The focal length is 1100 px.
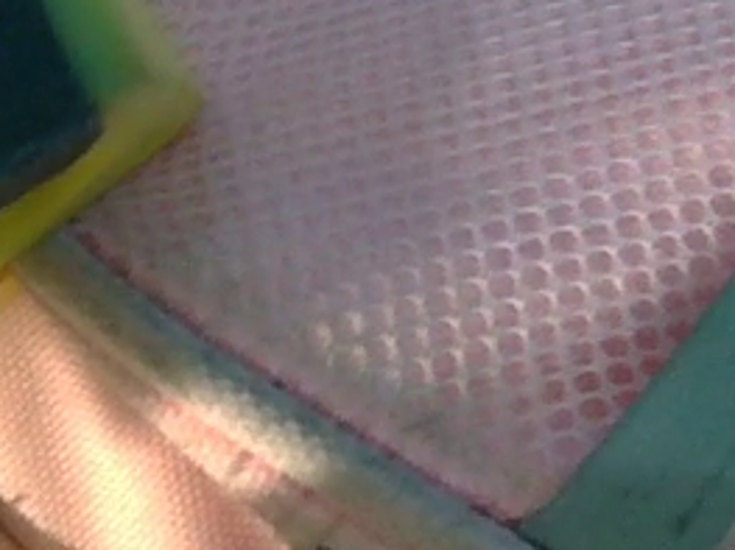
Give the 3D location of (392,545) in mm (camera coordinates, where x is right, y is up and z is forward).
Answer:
(2, -18, 73)

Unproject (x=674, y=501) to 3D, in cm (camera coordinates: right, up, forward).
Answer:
(2.0, -1.5, 7.3)

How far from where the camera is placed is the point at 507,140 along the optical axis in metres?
0.08

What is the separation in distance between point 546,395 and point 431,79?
0.079 ft

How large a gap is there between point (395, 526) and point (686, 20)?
4.2 centimetres

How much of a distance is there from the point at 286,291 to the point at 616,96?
2.8 centimetres

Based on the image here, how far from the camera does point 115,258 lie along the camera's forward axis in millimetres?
73

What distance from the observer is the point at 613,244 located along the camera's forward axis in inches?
2.99

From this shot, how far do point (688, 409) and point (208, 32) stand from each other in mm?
43

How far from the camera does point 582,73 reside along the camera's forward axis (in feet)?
0.26

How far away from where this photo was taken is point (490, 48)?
0.08 meters

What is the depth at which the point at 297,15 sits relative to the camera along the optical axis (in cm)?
8.1

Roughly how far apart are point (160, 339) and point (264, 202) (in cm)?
1.2

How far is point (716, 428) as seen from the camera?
0.243 feet

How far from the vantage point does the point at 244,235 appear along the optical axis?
0.242ft

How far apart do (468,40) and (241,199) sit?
21mm

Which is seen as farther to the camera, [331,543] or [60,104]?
[331,543]

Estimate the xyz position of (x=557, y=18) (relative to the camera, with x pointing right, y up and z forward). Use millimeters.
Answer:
(14, 19, 82)

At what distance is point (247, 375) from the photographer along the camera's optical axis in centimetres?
7.2

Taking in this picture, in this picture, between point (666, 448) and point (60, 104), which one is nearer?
point (60, 104)

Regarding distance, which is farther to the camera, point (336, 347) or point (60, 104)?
point (336, 347)
